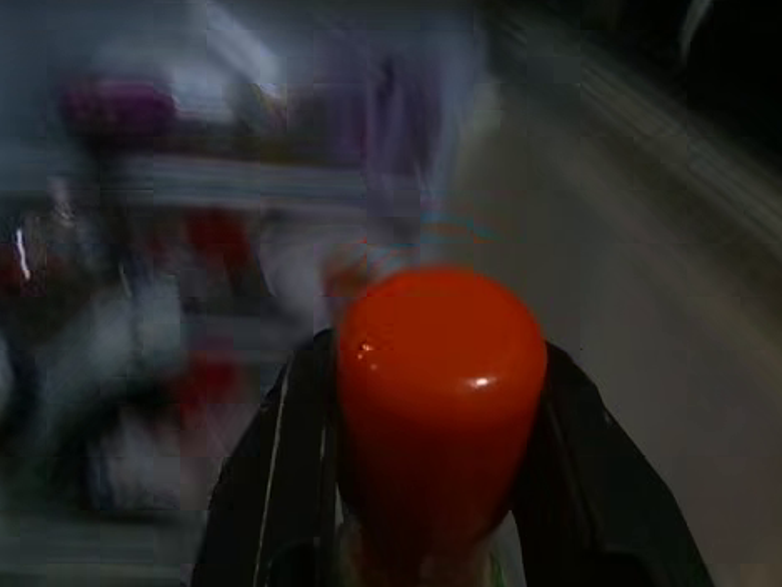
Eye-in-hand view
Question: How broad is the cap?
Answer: Maybe 21 millimetres.

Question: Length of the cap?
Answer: Maybe 36 millimetres.

